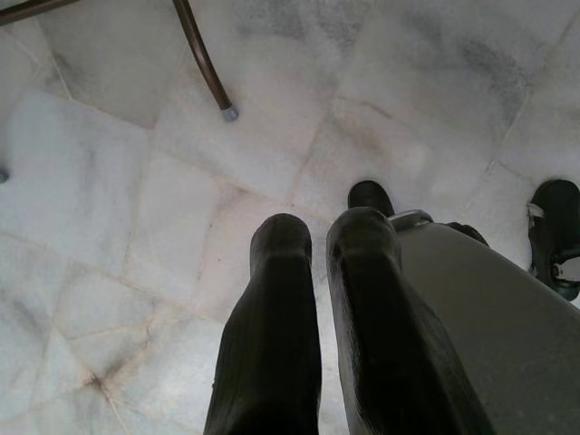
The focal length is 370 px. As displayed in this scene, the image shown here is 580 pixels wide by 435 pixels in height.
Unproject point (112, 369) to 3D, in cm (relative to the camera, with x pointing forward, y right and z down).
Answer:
(69.6, -34.1, 29.0)

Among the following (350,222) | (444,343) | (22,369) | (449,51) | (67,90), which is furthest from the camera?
(22,369)

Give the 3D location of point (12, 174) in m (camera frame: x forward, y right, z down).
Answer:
(0.676, -0.516, -0.078)

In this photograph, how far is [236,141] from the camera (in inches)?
24.21

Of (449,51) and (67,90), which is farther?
(67,90)

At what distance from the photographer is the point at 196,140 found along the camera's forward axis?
62.2cm

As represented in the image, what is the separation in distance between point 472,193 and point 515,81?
0.601 ft

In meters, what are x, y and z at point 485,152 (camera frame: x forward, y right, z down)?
(0.580, 0.305, -0.101)

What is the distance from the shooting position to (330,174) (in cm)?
60.9

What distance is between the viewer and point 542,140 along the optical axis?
568 millimetres

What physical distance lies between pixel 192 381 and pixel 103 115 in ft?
1.65

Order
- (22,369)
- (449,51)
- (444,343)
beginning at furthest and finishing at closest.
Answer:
(22,369), (449,51), (444,343)

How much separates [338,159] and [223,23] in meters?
0.29

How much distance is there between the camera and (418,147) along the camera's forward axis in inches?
23.32

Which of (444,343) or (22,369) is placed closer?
(444,343)

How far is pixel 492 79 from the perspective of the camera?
22.46 inches

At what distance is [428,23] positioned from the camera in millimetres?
574

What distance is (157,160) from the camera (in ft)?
2.09

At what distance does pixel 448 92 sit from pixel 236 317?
60.9 centimetres

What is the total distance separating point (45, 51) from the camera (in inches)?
24.96

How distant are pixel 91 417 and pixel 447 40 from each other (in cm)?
93.1

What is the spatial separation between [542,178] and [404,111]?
0.778 ft
